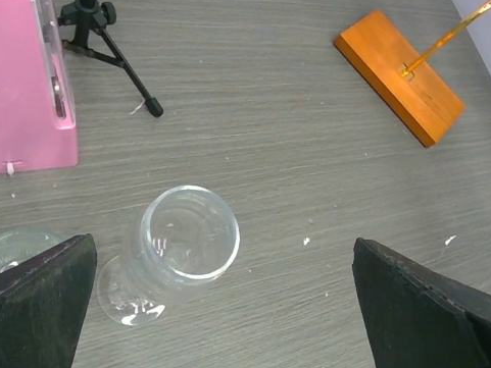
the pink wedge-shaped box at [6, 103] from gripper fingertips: 25.5 cm
